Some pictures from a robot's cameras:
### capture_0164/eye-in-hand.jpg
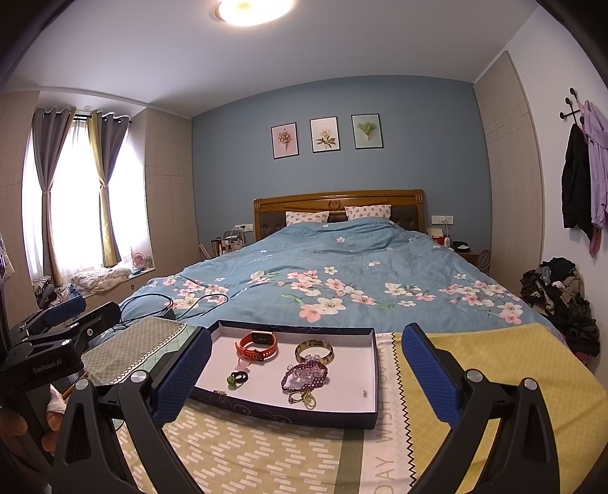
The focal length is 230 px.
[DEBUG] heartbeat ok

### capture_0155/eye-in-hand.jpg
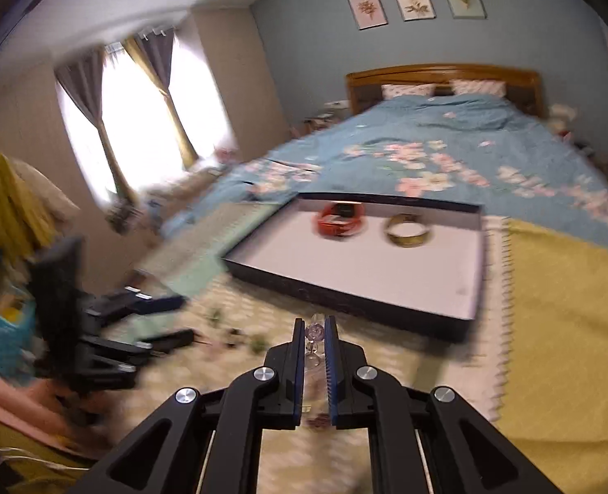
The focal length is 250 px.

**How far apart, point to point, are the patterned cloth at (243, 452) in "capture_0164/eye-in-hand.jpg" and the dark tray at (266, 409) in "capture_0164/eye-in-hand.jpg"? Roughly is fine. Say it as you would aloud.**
six centimetres

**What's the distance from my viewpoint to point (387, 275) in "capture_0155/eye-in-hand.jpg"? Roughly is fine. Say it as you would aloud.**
twenty-five centimetres

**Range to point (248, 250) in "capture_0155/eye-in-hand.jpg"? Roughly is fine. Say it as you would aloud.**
thirty-six centimetres

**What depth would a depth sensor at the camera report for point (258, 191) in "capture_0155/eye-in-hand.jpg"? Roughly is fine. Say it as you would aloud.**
eighty-nine centimetres

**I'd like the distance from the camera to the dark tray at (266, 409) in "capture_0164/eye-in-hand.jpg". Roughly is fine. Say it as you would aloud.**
twenty-two centimetres

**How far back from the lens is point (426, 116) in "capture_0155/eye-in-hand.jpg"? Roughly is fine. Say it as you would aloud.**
one hundred twenty-one centimetres

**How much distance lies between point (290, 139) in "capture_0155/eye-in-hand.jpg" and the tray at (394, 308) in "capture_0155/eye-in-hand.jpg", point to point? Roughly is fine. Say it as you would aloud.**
three hundred seven centimetres

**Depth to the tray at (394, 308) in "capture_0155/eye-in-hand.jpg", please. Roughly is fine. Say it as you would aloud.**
eighteen centimetres

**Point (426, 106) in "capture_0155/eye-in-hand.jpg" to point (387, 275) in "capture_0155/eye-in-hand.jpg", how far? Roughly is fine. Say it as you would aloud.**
one hundred seventy-seven centimetres

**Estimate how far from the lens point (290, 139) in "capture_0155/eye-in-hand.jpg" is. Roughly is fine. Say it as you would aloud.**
two hundred ninety-one centimetres

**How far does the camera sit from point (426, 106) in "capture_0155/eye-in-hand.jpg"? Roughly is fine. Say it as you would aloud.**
one hundred forty-five centimetres

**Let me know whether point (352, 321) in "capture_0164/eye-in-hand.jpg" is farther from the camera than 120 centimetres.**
no

